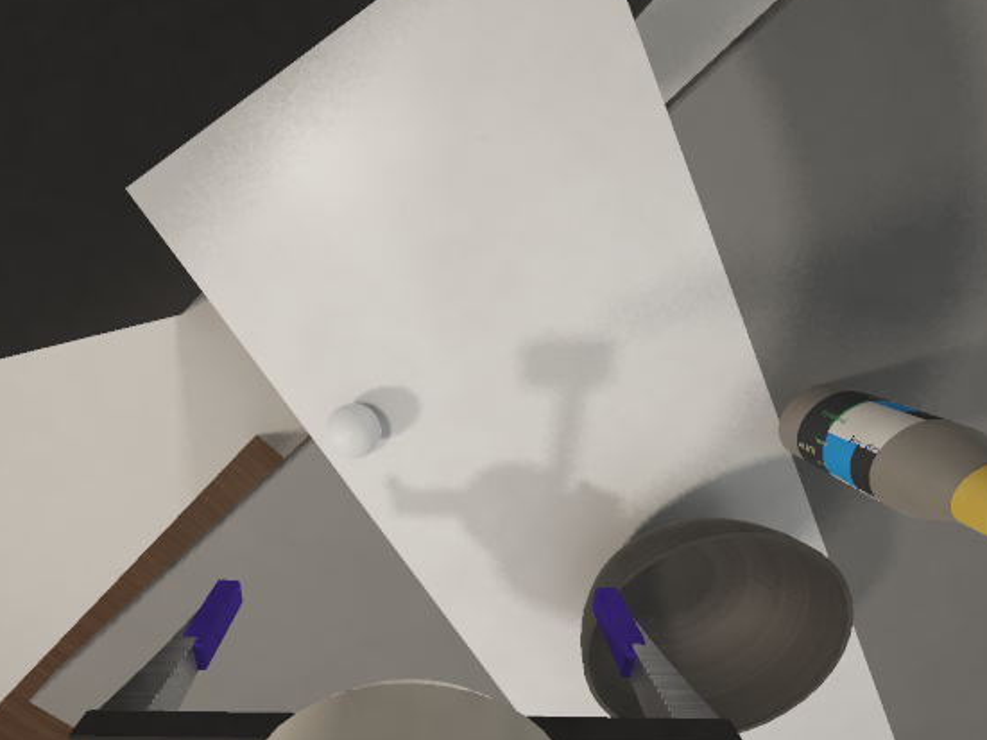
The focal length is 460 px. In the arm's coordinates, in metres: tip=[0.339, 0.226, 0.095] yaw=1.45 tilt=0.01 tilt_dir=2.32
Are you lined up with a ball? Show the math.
Ball: at (351, 430)
Spot straight below the gripper: (424, 423)
Gap right in the image ≈ -0.037 m
Gap up in the image ≈ 0.007 m
Image right, in the arm's axes = (cos(yaw), sin(yaw)) = (cos(1.45), sin(1.45)) = (0.121, 0.993)
Image up, in the arm's axes = (-sin(yaw), cos(yaw)) = (-0.993, 0.121)
Move = gap right × image right + gap up × image up = -0.037 × (0.121, 0.993) + 0.007 × (-0.993, 0.121) = (-0.011, -0.036) m
Goal = tip + move = (0.339, 0.226) + (-0.011, -0.036) = (0.328, 0.190) m
Distance to move = √((-0.011)² + (-0.036)²) = 0.038 m
Lined up (within 0.02 m)? 0.038 ≥ 0.02, so no
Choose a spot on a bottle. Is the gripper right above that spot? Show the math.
Bottle: at (903, 457)
Spot straight below the gripper: (424, 423)
Gap right in the image ≈ 0.216 m
Gap up in the image ≈ 0.017 m, ignoring height (the point only appears below the landing spot because of the viewpoint)
Image right, in the arm's axes = (cos(yaw), sin(yaw)) = (cos(1.45), sin(1.45)) = (0.121, 0.993)
Image up, in the arm's axes = (-sin(yaw), cos(yaw)) = (-0.993, 0.121)
Move = gap right × image right + gap up × image up = 0.216 × (0.121, 0.993) + 0.017 × (-0.993, 0.121) = (0.009, 0.217) m
Goal = tip + move = (0.339, 0.226) + (0.009, 0.217) = (0.348, 0.443) m
Distance to move = √(0.009² + 0.217²) = 0.217 m
Lined up (within 0.02 m)? 0.217 ≥ 0.02, so no
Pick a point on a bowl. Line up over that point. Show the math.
Bowl: at (724, 617)
Spot straight below the gripper: (424, 423)
Gap right in the image ≈ 0.208 m
Gap up in the image ≈ -0.130 m
Image right, in the arm's axes = (cos(yaw), sin(yaw)) = (cos(1.45), sin(1.45)) = (0.121, 0.993)
Image up, in the arm's axes = (-sin(yaw), cos(yaw)) = (-0.993, 0.121)
Move = gap right × image right + gap up × image up = 0.208 × (0.121, 0.993) + (-0.130) × (-0.993, 0.121) = (0.154, 0.191) m
Goal = tip + move = (0.339, 0.226) + (0.154, 0.191) = (0.493, 0.417) m
Distance to move = √(0.154² + 0.191²) = 0.245 m
Lined up before the move (within 0.02 m)? 0.245 ≥ 0.02, so no
